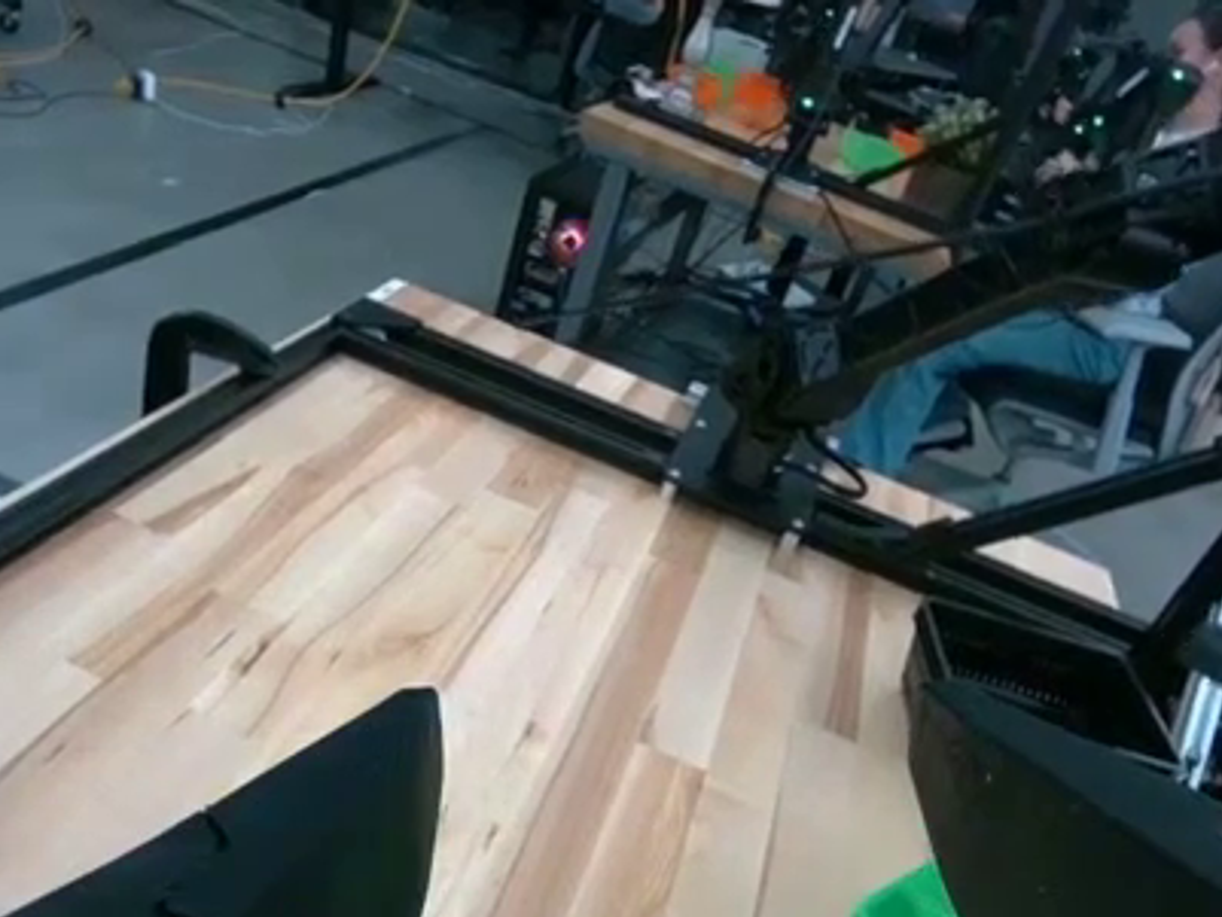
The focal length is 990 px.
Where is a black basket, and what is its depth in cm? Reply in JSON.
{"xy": [1068, 680], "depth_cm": 70.3}
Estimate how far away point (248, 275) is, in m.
2.940
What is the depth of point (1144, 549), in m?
2.993
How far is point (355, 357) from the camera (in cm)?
85.5
